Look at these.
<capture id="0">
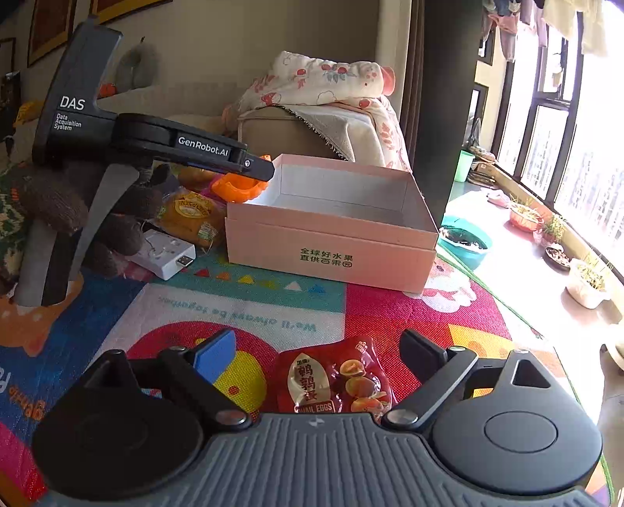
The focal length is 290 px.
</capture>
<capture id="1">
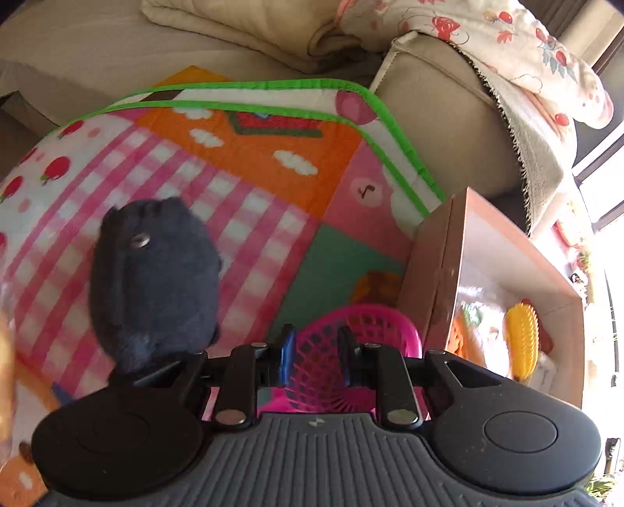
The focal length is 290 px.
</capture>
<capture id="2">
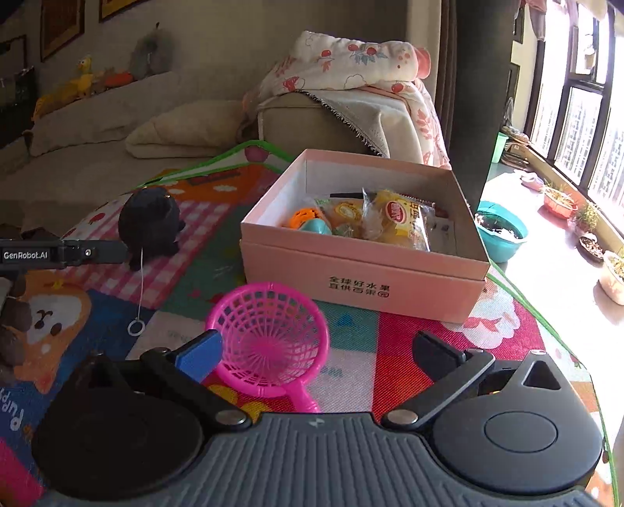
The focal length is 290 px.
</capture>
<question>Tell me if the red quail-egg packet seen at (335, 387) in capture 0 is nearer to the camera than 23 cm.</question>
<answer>yes</answer>
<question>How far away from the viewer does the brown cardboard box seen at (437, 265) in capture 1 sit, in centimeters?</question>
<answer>Judging by eye, the brown cardboard box seen at (437, 265) in capture 1 is 17.9 cm from the camera.</answer>
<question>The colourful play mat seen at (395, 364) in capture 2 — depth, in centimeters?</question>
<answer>Seen from the camera, the colourful play mat seen at (395, 364) in capture 2 lies at a depth of 20.1 cm.</answer>
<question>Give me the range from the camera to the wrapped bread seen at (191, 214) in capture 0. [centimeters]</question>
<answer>The camera sees the wrapped bread seen at (191, 214) in capture 0 at a depth of 28.5 cm.</answer>
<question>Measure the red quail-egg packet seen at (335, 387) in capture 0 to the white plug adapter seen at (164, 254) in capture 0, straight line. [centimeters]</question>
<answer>Going straight from the red quail-egg packet seen at (335, 387) in capture 0 to the white plug adapter seen at (164, 254) in capture 0 covers 21.9 cm.</answer>
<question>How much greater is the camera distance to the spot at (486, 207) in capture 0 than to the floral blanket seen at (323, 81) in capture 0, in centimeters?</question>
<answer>The spot at (486, 207) in capture 0 is more remote from the camera than the floral blanket seen at (323, 81) in capture 0 by 165.4 cm.</answer>
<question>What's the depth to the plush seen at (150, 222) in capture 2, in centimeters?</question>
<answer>Seen from the camera, the plush seen at (150, 222) in capture 2 lies at a depth of 25.6 cm.</answer>
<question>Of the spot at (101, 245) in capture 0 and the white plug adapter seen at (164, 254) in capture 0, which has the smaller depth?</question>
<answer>In the depth comparison of the spot at (101, 245) in capture 0 and the white plug adapter seen at (164, 254) in capture 0, the closer one is the spot at (101, 245) in capture 0.</answer>
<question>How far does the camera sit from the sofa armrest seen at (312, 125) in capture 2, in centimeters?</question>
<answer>The sofa armrest seen at (312, 125) in capture 2 lies at roughly 42.0 cm from the camera.</answer>
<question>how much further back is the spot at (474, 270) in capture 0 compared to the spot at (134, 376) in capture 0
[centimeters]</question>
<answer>Compared with the spot at (134, 376) in capture 0, the spot at (474, 270) in capture 0 is farther from the lens by 124.8 cm.</answer>
